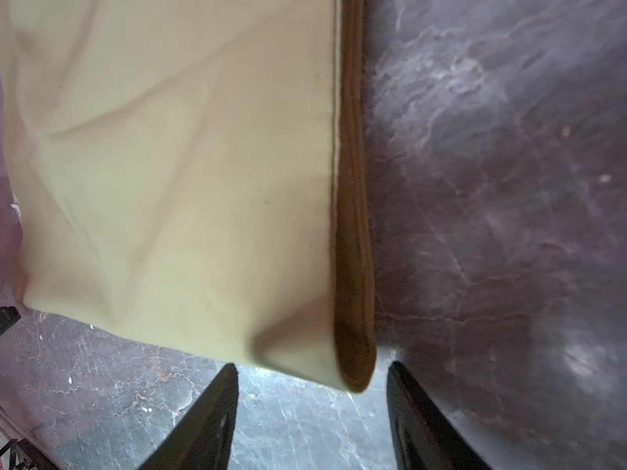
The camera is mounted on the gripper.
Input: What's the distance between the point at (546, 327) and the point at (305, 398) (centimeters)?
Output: Approximately 9.8 centimeters.
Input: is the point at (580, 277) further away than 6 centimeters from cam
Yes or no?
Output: Yes
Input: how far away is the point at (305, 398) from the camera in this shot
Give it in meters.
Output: The camera is 0.126 meters from the point at (305, 398).
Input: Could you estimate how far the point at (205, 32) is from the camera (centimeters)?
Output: Its depth is about 10.1 centimeters.
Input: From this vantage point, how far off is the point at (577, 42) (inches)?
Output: Looks like 2.6 inches.
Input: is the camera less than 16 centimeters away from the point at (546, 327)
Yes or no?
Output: Yes
